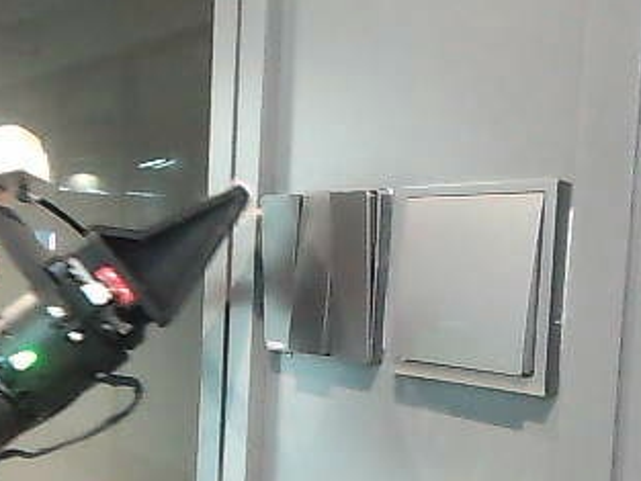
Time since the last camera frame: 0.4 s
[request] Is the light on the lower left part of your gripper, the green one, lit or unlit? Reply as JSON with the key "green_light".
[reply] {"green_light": "lit"}
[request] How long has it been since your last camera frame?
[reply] It has been 0.4 s since my last camera frame.
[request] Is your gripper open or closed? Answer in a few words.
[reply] It looks closed.
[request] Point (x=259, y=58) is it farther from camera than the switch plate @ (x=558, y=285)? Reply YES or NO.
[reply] YES
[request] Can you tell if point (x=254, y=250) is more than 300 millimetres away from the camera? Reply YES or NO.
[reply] YES
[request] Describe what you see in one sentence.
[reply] A dark, pointed gripper with small lights on it is near grey wall switches mounted on a pale grey panel, with a dark glassy area to the left.
